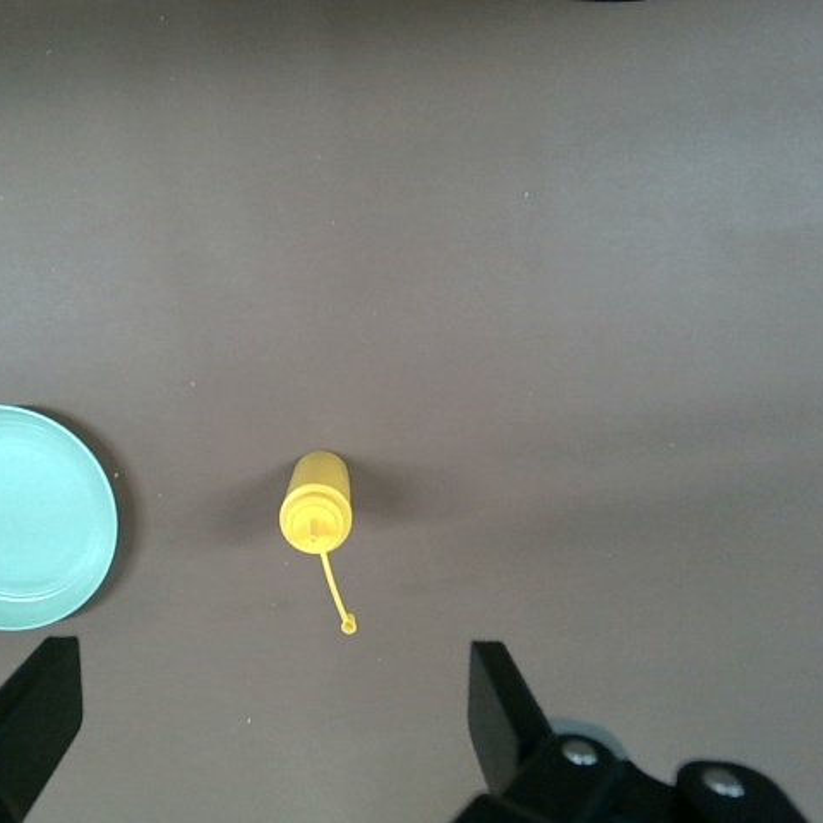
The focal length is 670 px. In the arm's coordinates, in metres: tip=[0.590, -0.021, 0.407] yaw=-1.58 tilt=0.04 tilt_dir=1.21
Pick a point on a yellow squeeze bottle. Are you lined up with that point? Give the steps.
Yellow squeeze bottle: pixel (319, 501)
Going straight down, the gripper lands at: (325, 434)
Error right in the picture: about 0.000 m
Error up in the picture: about -0.023 m
Picture right, in the arm's axes = (cos(yaw), sin(yaw)) = (cos(-1.58), sin(-1.58)) = (-0.009, -1.000)
Picture up, in the arm's axes = (-sin(yaw), cos(yaw)) = (1.000, -0.009)
Move = error right * picture right + error up * picture up = 0.000 * (-0.009, -1.000) + (-0.023) * (1.000, -0.009) = (-0.023, 0.000) m
Goal = tip + move = (0.590, -0.021) + (-0.023, 0.000) = (0.567, -0.021) m
Distance to move = sqrt((-0.023)^2 + 0.000^2) = 0.023 m
Lined up (within 0.02 m)? 0.023 >= 0.02, so no
